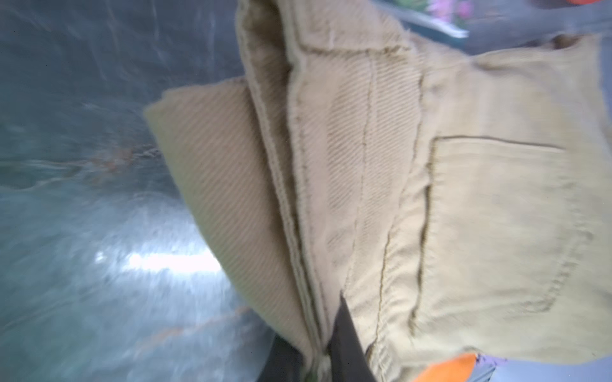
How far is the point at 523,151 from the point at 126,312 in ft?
0.877

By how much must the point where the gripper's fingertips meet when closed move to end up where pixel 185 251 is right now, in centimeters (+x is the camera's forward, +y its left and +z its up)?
(2.5, 6.8, 1.7)

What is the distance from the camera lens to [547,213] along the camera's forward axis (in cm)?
16.3

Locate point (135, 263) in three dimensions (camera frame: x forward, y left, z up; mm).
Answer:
(111, 89, -37)

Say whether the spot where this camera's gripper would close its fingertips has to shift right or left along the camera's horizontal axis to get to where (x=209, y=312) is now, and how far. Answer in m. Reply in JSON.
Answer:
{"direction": "left", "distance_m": 0.062}

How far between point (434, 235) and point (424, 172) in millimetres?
50

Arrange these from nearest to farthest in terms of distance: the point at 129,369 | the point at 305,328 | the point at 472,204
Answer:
the point at 305,328, the point at 129,369, the point at 472,204

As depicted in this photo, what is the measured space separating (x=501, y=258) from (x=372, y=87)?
0.181m

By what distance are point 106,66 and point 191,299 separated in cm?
11.8

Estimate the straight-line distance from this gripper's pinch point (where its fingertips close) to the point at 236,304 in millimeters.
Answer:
72

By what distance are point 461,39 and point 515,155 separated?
86 mm

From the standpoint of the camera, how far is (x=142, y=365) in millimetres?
128

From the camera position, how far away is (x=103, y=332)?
11.3cm

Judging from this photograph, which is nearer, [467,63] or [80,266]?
[80,266]

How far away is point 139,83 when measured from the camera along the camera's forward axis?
9.2 centimetres

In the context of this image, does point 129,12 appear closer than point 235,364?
Yes

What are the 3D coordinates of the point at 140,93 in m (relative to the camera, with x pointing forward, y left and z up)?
(0.093, 0.072, 0.039)

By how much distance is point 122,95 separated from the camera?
0.091m

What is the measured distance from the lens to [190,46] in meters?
0.096

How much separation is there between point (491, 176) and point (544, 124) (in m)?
0.050

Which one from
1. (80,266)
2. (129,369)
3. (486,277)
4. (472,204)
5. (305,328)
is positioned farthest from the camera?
(486,277)

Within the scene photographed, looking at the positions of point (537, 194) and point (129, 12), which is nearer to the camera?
point (129, 12)

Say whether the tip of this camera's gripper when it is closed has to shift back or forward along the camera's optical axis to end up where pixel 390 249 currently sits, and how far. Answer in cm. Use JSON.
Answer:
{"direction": "forward", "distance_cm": 4.4}

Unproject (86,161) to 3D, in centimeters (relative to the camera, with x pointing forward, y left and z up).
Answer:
(9.1, 9.4, 1.1)

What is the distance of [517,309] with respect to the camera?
190 mm

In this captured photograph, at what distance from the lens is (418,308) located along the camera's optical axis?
0.552 feet

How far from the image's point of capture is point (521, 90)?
148mm
